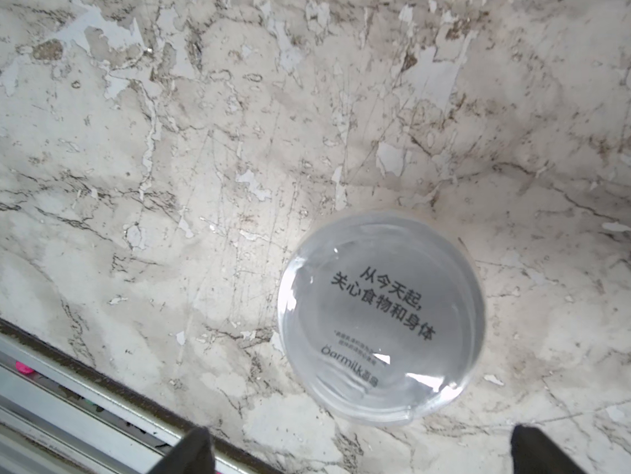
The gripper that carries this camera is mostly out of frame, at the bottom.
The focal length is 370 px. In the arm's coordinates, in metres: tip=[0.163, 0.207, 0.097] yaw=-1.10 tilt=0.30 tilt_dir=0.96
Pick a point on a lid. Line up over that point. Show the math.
Lid: pixel (378, 294)
Going straight down, the gripper lands at: (371, 373)
Gap right in the picture ≈ 0.002 m
Gap up in the picture ≈ 0.028 m
Picture right, in the arm's axes = (cos(yaw), sin(yaw)) = (cos(-1.10), sin(-1.10)) = (0.454, -0.891)
Picture up, in the arm's axes = (-sin(yaw), cos(yaw)) = (0.891, 0.454)
Move = gap right * picture right + gap up * picture up = 0.002 * (0.454, -0.891) + 0.028 * (0.891, 0.454) = (0.026, 0.011) m
Goal = tip + move = (0.163, 0.207) + (0.026, 0.011) = (0.189, 0.218) m
Length of the move = sqrt(0.026^2 + 0.011^2) = 0.028 m
Lined up before moving (within 0.02 m)? 0.028 >= 0.02, so no
